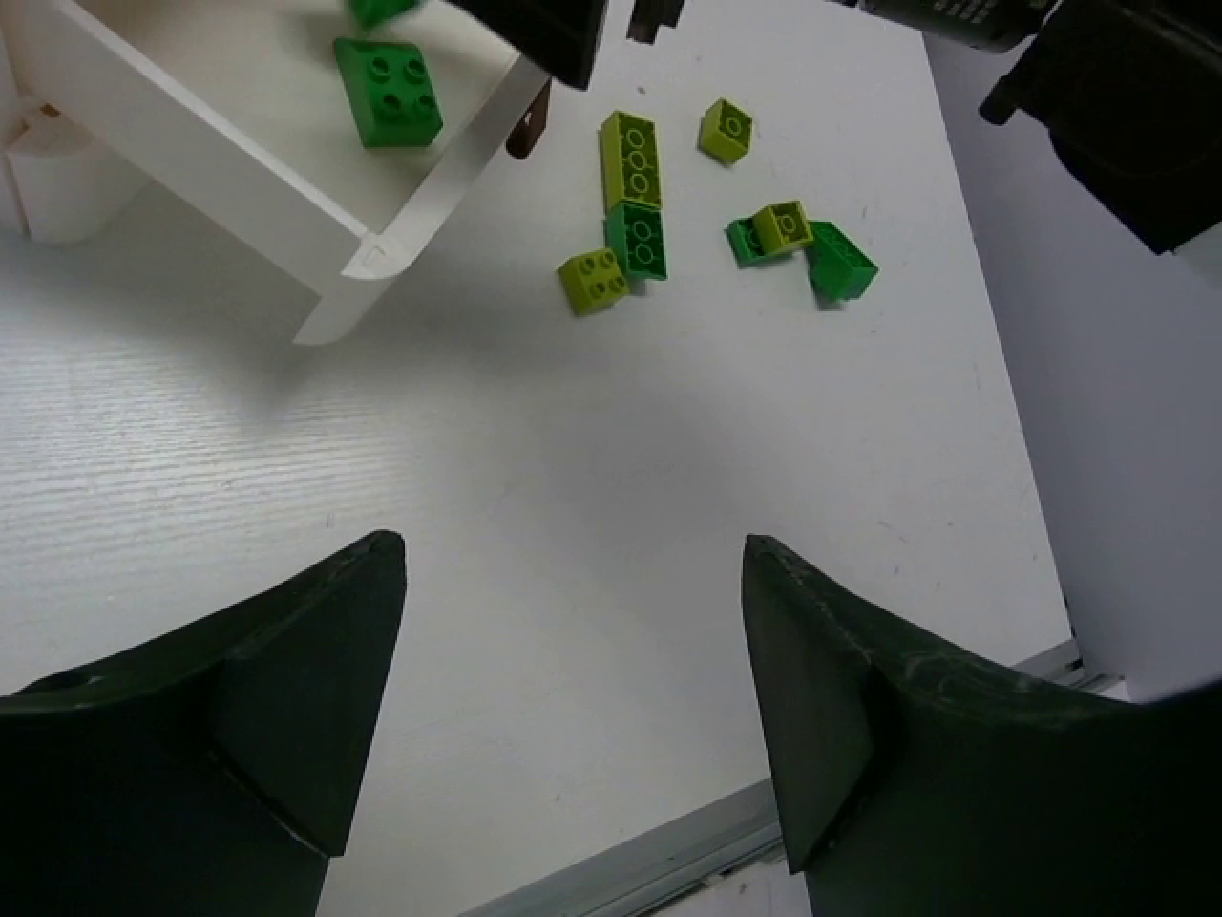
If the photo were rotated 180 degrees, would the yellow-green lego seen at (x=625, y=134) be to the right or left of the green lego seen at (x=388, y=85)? Left
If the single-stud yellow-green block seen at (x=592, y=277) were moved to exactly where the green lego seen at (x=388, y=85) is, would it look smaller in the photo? No
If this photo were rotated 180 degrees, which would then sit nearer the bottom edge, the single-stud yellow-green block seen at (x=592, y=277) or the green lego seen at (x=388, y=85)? The green lego
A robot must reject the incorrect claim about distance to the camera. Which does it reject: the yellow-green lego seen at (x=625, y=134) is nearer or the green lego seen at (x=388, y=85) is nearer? The yellow-green lego is nearer
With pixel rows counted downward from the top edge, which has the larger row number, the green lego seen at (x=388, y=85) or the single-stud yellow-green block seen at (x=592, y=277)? The single-stud yellow-green block
